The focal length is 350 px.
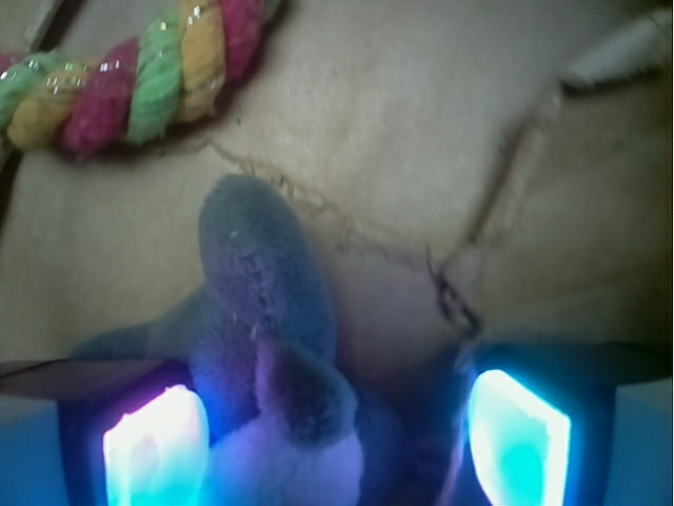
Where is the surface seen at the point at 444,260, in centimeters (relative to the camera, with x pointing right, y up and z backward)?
(2.6, -0.1, -7.3)

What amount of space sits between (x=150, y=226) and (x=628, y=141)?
4.00 inches

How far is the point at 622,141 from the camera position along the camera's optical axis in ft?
0.21

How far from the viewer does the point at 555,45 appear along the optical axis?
6.5 centimetres

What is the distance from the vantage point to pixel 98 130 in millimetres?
61

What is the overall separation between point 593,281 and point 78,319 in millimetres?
116

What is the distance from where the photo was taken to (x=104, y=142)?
0.06m

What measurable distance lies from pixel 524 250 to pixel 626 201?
0.02 meters

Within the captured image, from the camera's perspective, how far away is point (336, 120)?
0.236ft

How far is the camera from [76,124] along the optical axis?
6.0 cm

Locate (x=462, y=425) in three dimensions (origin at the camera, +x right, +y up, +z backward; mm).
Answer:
(33, -38, -77)

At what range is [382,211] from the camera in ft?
0.24

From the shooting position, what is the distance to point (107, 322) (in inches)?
3.10

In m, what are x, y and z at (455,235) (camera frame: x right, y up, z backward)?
(0.029, 0.005, -0.073)

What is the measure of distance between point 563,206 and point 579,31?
3.6 cm

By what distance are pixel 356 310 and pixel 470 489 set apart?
0.05 meters

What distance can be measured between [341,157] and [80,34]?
65 mm

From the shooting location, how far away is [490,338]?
0.245 ft
